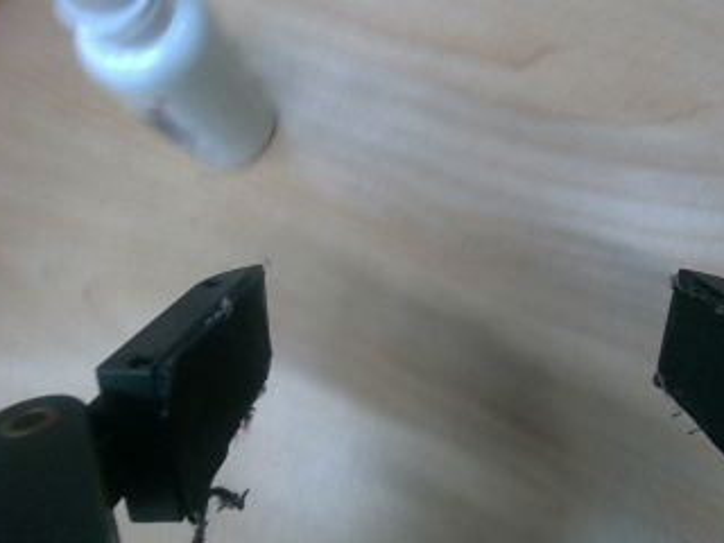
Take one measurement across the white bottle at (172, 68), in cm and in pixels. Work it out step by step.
Physical size ≈ 2.8 cm
Edges: (123, 100), (222, 36)
Size in the image = √((222 − 123)² + (100 − 36)²) = 118 px
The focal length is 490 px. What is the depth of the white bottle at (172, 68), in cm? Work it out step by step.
Distance = focal length × physical size / size in the image = 490 × 2.8 / 118 = 11.6 cm
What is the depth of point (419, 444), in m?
0.141
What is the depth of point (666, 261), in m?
0.149
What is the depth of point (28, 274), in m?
0.152
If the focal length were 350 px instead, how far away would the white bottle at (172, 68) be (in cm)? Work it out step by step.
Distance = focal length × physical size / size in the image = 350 × 2.8 / 118 = 8.3 cm
